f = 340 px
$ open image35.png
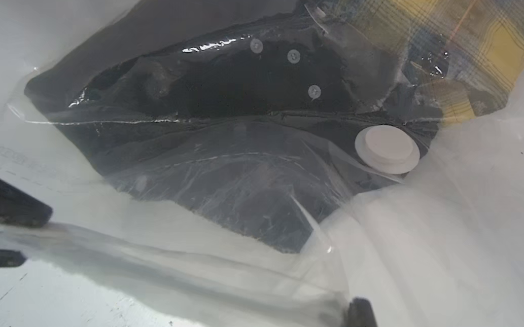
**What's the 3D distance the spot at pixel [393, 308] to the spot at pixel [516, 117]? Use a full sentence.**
distance from the spot at pixel [393, 308] to the spot at pixel [516, 117] is roughly 0.205 m

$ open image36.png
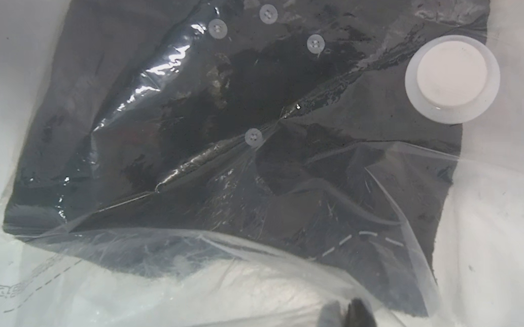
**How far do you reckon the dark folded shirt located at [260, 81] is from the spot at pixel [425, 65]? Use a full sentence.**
Measured point to point, the dark folded shirt located at [260, 81] and the spot at pixel [425, 65] are 0.099 m apart.

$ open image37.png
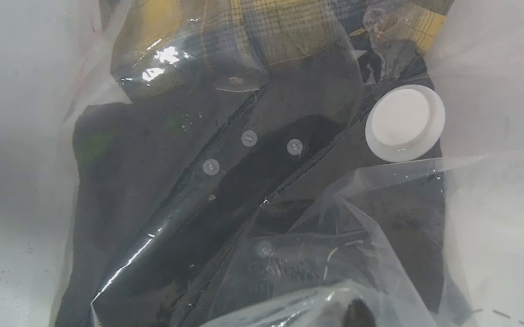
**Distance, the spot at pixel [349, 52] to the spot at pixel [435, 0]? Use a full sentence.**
The spot at pixel [349, 52] and the spot at pixel [435, 0] are 0.083 m apart.

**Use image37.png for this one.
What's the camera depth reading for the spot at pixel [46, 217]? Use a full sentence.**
The picture puts the spot at pixel [46, 217] at a depth of 0.327 m.

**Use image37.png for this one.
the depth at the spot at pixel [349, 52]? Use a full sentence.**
The spot at pixel [349, 52] appears at a camera distance of 0.232 m.

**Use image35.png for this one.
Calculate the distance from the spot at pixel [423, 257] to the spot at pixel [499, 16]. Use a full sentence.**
A string stretched from the spot at pixel [423, 257] to the spot at pixel [499, 16] would measure 0.209 m.

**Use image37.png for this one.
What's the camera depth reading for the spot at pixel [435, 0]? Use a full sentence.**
Along the camera's viewing axis, the spot at pixel [435, 0] is 0.237 m out.

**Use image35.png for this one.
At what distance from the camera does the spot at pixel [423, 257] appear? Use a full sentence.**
From the look of it, the spot at pixel [423, 257] is 0.294 m from the camera.

